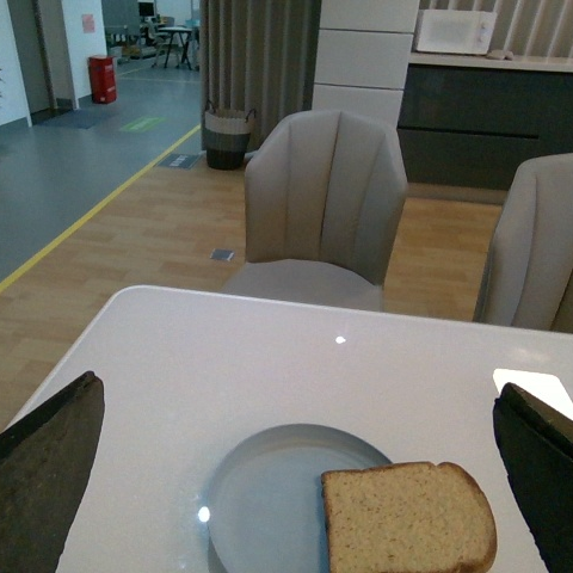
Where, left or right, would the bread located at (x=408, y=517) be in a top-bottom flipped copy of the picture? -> Right.
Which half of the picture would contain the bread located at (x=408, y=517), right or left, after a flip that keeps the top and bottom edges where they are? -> Left.
